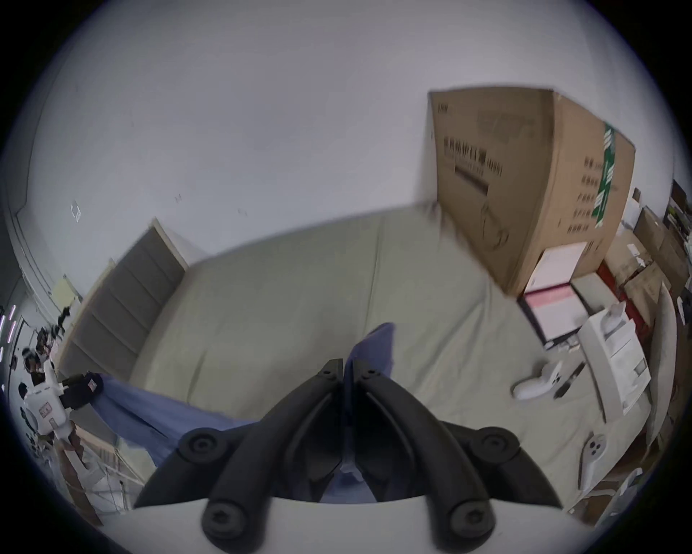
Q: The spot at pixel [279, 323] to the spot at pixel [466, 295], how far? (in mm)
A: 517 mm
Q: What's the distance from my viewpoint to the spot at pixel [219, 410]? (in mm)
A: 385 mm
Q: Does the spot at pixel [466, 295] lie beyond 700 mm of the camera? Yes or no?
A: no
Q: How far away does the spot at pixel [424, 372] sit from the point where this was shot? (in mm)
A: 372 mm
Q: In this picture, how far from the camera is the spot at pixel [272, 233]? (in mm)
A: 971 mm
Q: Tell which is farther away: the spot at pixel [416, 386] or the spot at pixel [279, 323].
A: the spot at pixel [279, 323]
